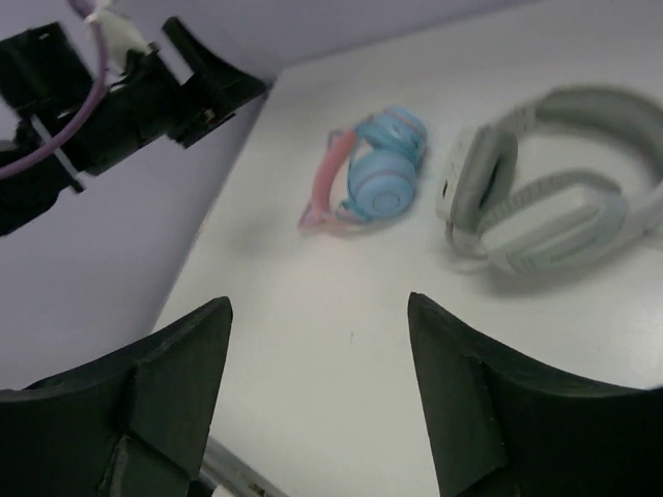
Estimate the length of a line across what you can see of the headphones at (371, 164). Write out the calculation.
Physical span: about 15.8 cm
Edges: (351, 224), (392, 106)
Span in the image = sqrt((392 - 351)^2 + (224 - 106)^2) = 125 px
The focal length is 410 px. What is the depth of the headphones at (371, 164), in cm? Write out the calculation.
Distance from the camera = focal length * physical span / span in the image = 410 * 15.8 / 125 = 51.8 cm
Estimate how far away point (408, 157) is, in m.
0.49
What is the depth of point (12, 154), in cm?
32.5
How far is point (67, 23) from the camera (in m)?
0.67
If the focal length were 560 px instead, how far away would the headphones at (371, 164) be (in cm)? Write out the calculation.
Distance from the camera = focal length * physical span / span in the image = 560 * 15.8 / 125 = 70.8 cm
